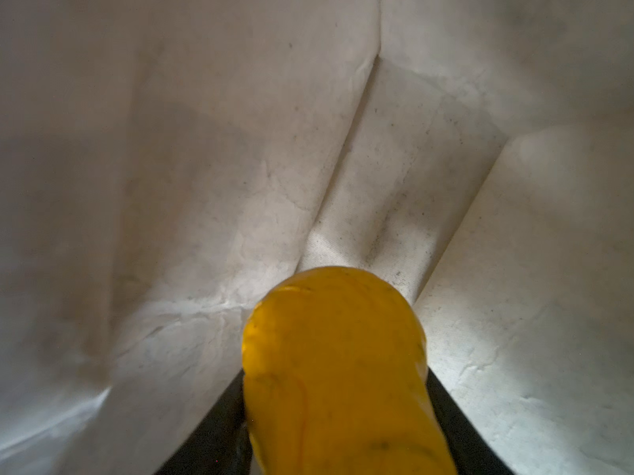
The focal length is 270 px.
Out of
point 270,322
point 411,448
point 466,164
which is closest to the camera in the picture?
point 411,448

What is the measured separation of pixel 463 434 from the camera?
6.3 centimetres

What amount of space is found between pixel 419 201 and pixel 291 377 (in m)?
0.130

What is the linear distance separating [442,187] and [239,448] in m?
0.153

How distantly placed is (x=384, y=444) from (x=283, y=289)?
0.149 ft

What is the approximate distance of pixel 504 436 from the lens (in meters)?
0.118

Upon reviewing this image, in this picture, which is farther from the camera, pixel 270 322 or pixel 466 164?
pixel 466 164

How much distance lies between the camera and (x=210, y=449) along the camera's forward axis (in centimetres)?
6.4

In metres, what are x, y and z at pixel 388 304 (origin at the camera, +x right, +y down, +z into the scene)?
(0.022, 0.019, 0.081)

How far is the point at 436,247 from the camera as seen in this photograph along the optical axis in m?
0.165

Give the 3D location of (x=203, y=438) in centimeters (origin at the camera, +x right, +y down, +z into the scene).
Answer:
(-2.6, 4.4, 6.5)

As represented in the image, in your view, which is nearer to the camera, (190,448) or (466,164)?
(190,448)

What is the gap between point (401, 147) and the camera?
0.162 metres

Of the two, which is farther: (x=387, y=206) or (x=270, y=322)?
(x=387, y=206)

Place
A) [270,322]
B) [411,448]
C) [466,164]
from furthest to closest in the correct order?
1. [466,164]
2. [270,322]
3. [411,448]

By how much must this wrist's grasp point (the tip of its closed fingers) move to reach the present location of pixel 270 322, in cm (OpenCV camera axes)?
(-1.8, -2.4, -1.6)

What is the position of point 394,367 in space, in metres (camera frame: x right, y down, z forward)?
(0.020, 0.031, 0.068)

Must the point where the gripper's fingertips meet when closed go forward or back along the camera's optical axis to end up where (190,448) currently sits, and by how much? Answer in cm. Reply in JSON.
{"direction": "back", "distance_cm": 3.3}

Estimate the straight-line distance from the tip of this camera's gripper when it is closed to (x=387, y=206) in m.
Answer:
0.106

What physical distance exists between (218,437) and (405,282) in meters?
0.133

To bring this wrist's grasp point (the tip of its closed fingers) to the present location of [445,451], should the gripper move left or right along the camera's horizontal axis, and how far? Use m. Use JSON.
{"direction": "right", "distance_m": 0.024}

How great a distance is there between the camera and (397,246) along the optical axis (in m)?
0.169

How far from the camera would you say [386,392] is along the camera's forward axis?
2.49 inches

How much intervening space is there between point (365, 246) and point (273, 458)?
0.125m

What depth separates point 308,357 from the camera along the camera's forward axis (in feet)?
0.230

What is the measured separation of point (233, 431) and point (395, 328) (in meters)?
0.051

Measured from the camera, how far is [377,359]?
2.71 inches
